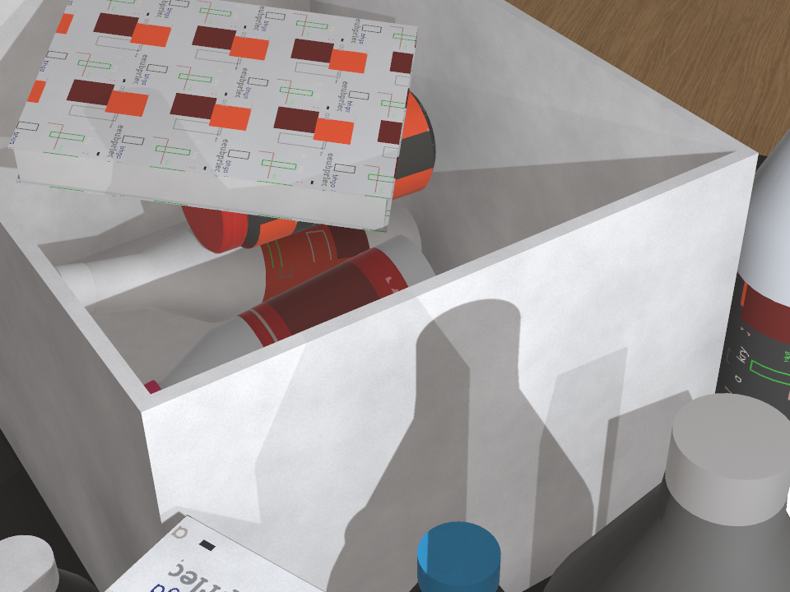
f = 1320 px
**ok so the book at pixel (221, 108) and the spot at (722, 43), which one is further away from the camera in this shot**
the spot at (722, 43)

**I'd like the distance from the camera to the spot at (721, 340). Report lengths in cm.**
65.4 cm

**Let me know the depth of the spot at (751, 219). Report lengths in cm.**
61.2 cm

